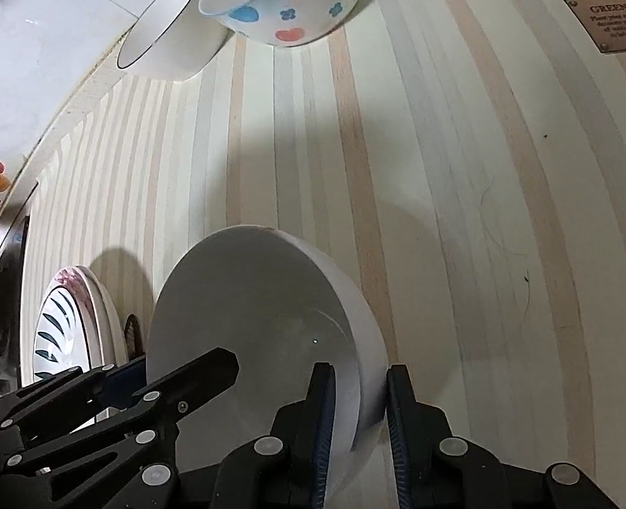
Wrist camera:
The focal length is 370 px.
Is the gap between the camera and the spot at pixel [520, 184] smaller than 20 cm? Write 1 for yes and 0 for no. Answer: 1
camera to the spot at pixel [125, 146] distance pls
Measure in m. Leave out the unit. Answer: 0.347
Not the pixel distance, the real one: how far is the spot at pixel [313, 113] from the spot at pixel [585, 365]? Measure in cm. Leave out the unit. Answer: 19.9
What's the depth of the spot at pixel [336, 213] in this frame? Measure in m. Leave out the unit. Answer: 0.193
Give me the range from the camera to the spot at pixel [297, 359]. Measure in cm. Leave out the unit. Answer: 17.4
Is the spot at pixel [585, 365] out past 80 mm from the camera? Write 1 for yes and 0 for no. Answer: 1
